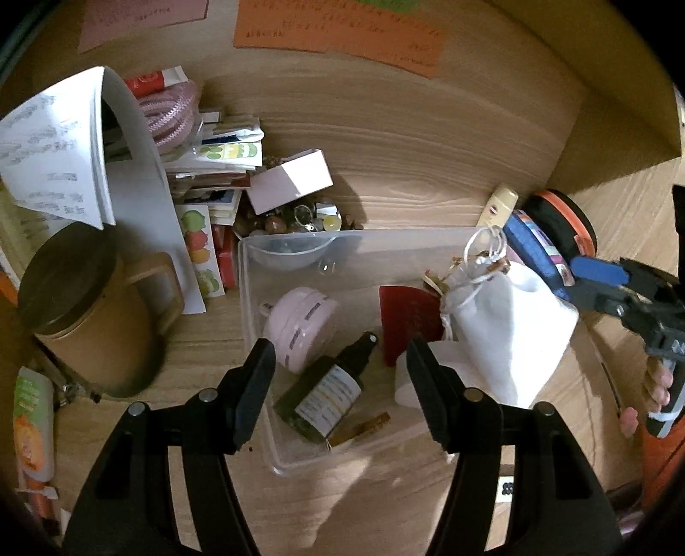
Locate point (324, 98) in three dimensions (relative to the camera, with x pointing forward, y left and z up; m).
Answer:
(0.218, 0.018, 0.178)

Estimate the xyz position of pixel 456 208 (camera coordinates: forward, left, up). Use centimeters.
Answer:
(37.6, -18.0, 10.8)

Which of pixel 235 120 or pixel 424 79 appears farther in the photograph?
pixel 424 79

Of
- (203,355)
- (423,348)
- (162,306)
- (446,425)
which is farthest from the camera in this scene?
(203,355)

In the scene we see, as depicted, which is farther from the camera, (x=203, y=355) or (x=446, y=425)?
(x=203, y=355)

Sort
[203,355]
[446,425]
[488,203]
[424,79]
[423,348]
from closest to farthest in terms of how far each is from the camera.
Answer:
1. [446,425]
2. [423,348]
3. [203,355]
4. [424,79]
5. [488,203]

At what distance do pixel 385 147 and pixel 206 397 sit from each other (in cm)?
29.6

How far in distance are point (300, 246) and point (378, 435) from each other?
0.536 feet

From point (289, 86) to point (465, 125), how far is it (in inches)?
8.70

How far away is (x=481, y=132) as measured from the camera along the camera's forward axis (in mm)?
280

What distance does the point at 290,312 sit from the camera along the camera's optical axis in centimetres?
16.4

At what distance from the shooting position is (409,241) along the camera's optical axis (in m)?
0.24

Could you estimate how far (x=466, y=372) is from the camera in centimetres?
14.9

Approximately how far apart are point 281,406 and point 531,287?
180 mm

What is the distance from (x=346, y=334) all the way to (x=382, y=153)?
0.21m

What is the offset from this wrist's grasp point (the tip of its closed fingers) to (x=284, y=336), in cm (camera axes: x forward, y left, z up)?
(2.8, 3.6, -0.2)

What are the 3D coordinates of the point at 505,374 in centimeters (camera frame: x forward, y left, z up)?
(12.9, -9.9, -5.8)

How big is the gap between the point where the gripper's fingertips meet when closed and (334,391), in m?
0.04

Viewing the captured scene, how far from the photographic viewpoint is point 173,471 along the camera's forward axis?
0.12m

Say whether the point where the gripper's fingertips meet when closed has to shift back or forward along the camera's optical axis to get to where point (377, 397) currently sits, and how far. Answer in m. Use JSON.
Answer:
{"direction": "forward", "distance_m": 0.068}

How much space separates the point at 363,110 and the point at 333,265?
0.553 ft

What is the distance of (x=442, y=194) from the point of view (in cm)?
34.8

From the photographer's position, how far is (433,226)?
390 millimetres

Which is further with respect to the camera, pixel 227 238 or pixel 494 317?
pixel 227 238

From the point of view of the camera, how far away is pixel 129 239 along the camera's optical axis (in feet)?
0.45

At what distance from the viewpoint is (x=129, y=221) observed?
12.9 centimetres

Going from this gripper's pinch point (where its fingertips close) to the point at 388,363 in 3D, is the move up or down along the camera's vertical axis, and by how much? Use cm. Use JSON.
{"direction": "down", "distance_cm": 4.1}
